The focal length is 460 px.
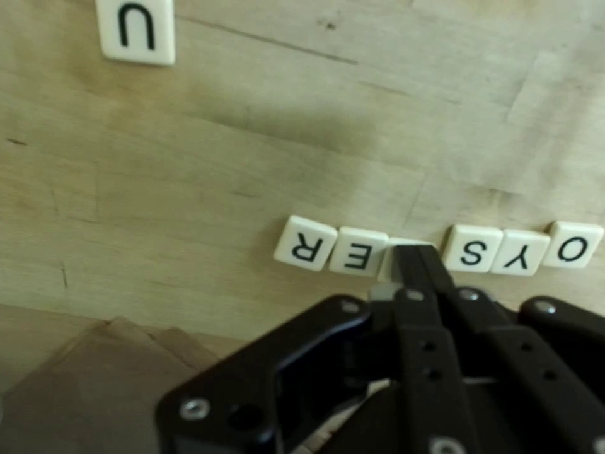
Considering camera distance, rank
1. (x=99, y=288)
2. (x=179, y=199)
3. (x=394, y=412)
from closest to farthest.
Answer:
(x=394, y=412), (x=179, y=199), (x=99, y=288)

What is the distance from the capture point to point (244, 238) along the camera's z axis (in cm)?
16.9

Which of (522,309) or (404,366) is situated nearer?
(404,366)

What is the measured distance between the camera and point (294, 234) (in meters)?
0.164

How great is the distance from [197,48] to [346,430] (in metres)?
0.107

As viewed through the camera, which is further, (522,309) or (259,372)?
(522,309)

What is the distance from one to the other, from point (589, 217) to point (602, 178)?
16mm

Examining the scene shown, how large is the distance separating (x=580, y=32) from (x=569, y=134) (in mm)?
32

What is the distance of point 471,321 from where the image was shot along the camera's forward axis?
11.2cm

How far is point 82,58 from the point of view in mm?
134

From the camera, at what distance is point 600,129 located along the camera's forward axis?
0.480 ft

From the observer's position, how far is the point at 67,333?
19.5 centimetres

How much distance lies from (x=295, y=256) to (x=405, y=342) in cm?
7.7

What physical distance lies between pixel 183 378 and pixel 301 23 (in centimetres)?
15.4

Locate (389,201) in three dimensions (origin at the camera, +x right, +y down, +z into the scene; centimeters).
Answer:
(3.1, -0.9, 16.1)

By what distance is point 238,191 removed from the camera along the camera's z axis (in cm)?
15.8

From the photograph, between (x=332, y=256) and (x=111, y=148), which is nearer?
(x=111, y=148)

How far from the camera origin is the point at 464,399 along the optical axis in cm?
7.8

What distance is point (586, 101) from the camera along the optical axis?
141mm

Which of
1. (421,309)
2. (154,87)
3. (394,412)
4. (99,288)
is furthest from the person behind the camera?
(99,288)

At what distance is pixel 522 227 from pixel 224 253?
0.365 feet

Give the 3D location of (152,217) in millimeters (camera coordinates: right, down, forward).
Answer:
(-52, -3, 164)

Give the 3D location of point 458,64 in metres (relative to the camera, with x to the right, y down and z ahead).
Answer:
(0.046, -0.048, 0.135)
